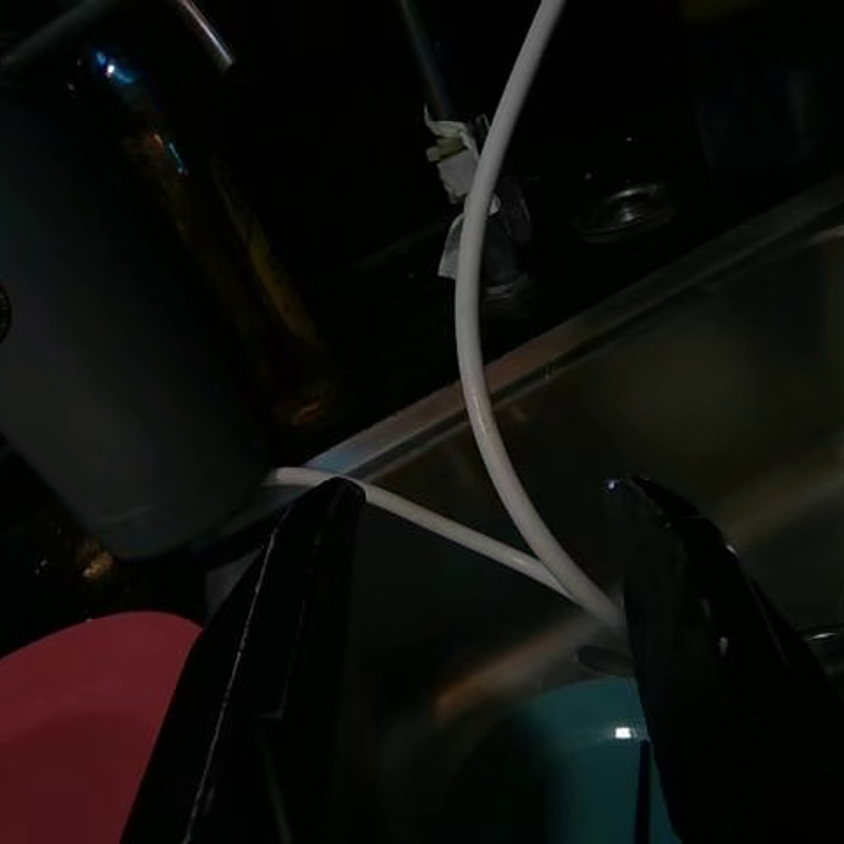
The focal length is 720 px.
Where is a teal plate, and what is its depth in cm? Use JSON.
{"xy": [552, 774], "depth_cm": 40.6}
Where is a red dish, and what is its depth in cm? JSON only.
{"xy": [32, 755], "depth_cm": 28.0}
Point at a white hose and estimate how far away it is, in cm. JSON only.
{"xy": [582, 589], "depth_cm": 29.9}
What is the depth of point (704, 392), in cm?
46.0
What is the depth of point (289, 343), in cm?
41.1
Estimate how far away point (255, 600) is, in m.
0.076
